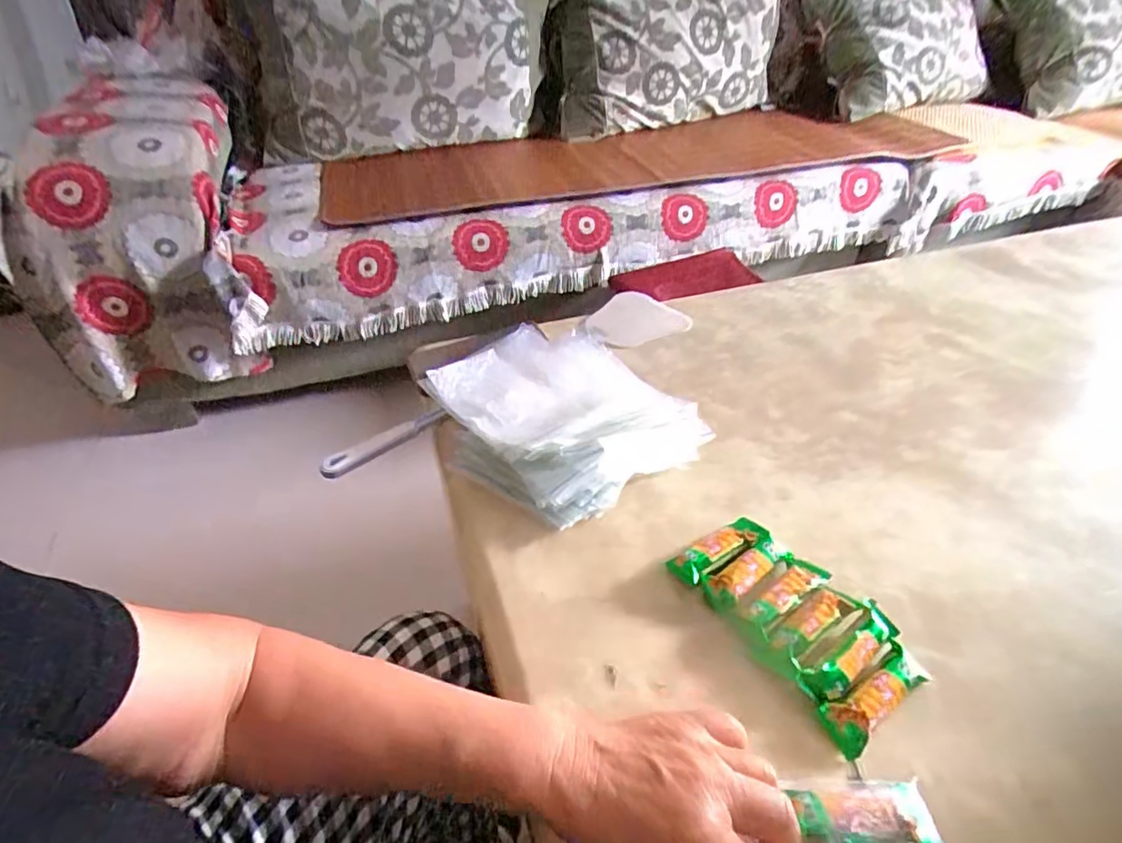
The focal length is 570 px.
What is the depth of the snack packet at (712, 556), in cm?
46.5
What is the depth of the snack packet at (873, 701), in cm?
37.3
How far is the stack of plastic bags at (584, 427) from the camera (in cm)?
56.8
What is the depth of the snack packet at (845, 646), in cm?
39.7
